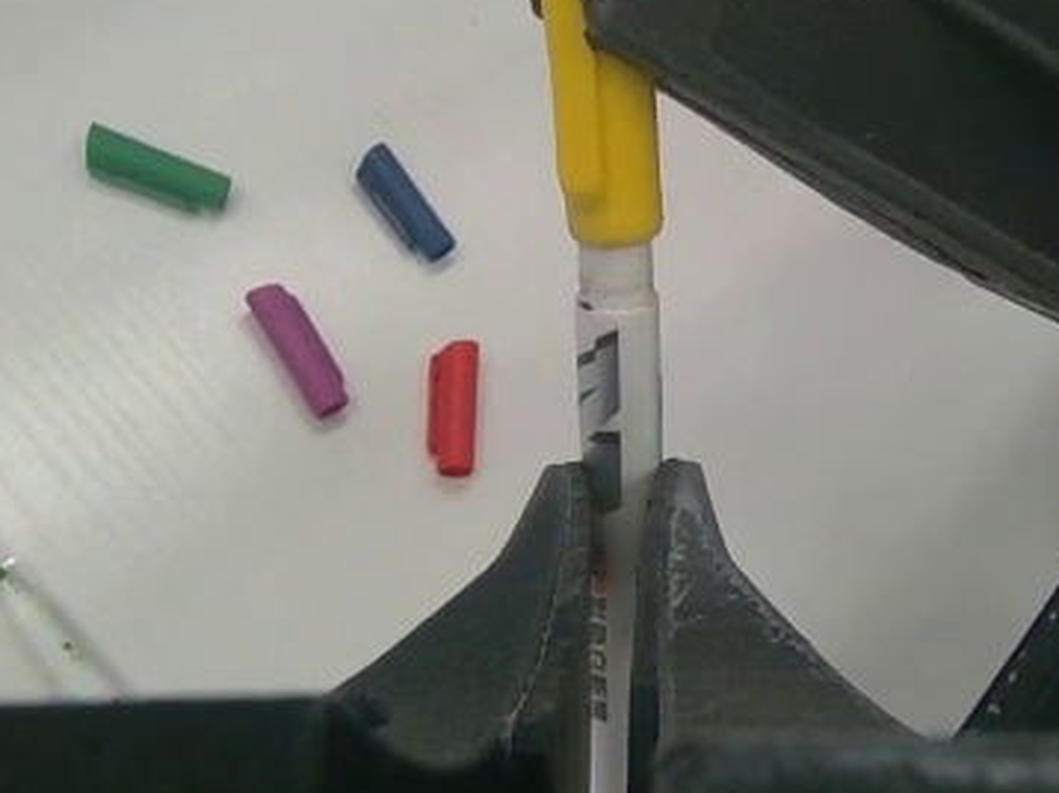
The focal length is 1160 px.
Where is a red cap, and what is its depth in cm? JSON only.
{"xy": [448, 409], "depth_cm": 34.0}
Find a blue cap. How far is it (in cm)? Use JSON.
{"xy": [406, 199], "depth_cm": 36.9}
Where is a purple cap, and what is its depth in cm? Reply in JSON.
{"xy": [297, 347], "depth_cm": 32.9}
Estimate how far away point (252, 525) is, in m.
0.308
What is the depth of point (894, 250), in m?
0.470
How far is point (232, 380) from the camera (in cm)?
32.5
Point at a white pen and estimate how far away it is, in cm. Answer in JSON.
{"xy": [610, 380], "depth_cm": 13.5}
